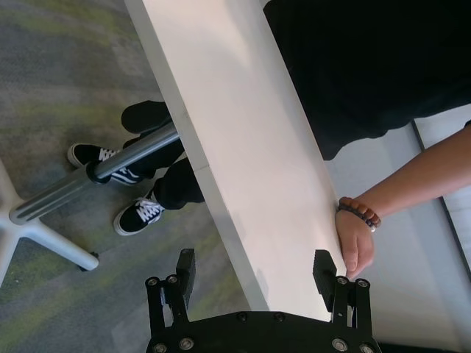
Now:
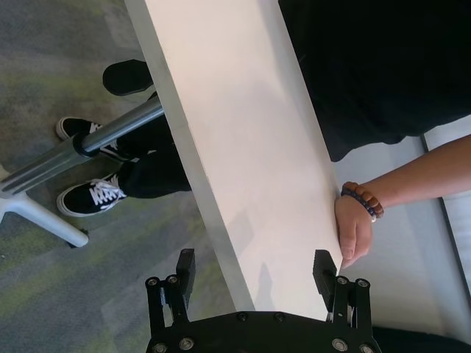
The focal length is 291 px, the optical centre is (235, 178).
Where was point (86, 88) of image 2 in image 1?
[95, 115]
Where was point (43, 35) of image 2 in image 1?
[54, 68]
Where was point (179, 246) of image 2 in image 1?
hidden
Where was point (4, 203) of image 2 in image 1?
[18, 229]
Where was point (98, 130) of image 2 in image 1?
[111, 157]
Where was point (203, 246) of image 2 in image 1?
[211, 265]
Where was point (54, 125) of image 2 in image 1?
[65, 151]
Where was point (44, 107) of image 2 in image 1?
[56, 135]
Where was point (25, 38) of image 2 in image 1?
[38, 72]
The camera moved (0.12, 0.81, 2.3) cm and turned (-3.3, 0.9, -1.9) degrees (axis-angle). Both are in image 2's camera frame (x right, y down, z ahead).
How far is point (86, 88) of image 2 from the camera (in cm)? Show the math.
Same point in image 1: (95, 115)
Lens distortion: small
Without the rotation = (95, 115) rotated by (3.3, -0.9, 1.9) degrees = (90, 92)
Parallax in x = 90 − 86 = 4 px, too small to triangulate
Depth by eye ≈ 105.8 cm
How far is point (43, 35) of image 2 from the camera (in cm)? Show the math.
Same point in image 1: (54, 68)
Lens distortion: small
Without the rotation = (54, 68) rotated by (3.3, -0.9, 1.9) degrees = (47, 41)
Parallax in y = 41 − 35 = 6 px, too small to triangulate
Depth by eye ≈ 96.3 cm
